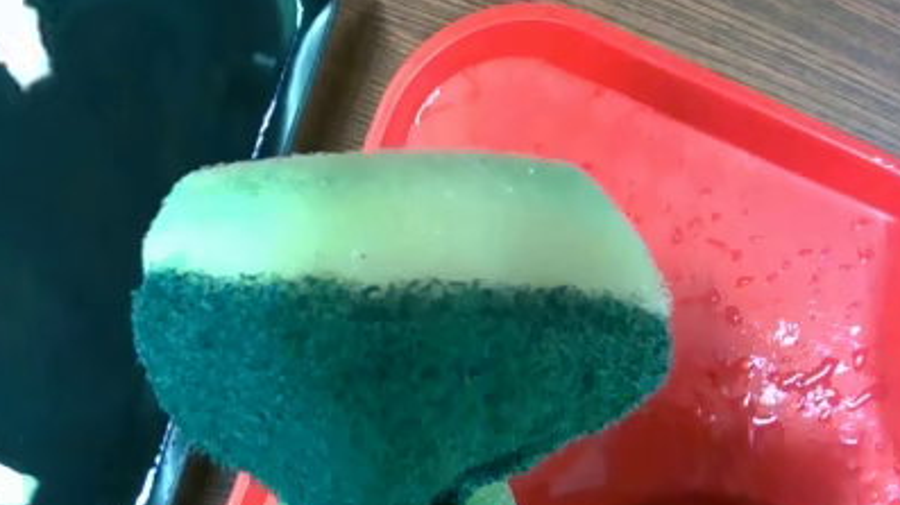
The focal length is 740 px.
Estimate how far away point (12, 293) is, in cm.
22.6
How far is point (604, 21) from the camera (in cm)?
22.7
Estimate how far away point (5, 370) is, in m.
0.23
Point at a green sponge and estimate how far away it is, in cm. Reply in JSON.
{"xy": [411, 347], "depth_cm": 7.0}
